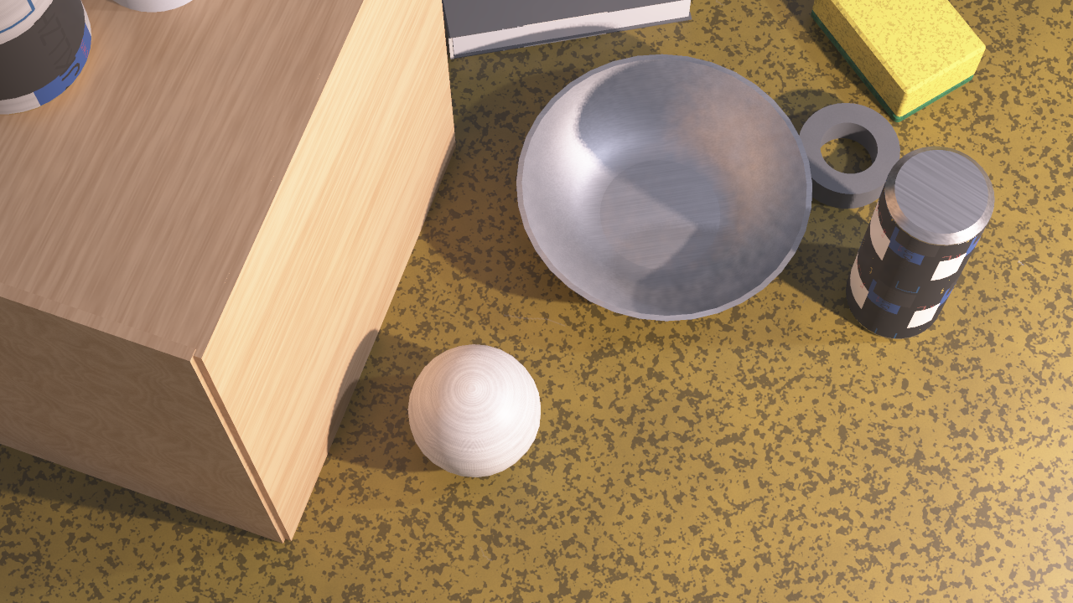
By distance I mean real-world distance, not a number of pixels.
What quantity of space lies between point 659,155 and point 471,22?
0.13m

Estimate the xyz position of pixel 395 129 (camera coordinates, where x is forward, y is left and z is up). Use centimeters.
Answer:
(89.9, 6.9, 8.4)

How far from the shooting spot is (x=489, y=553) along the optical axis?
963 mm

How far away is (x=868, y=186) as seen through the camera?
1021mm

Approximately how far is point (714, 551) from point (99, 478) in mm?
327

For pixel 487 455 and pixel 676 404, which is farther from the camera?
pixel 676 404

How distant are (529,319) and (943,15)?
0.953 ft

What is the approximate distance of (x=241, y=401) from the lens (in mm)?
788

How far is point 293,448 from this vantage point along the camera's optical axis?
906 mm

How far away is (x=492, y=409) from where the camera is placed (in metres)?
0.92

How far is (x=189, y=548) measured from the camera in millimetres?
964

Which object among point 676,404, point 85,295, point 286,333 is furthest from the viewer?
point 676,404

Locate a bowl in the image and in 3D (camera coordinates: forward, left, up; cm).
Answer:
(664, 188), at (103.8, -7.2, 6.4)

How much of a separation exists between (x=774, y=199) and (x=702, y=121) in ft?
0.21

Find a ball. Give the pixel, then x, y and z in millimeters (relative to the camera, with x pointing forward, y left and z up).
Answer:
(474, 410), at (922, 31, -55)

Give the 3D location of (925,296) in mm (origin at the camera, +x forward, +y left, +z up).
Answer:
(947, -199, 2)

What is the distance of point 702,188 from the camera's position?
1.04m

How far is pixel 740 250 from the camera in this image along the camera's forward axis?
1.02m

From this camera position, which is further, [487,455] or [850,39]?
[850,39]
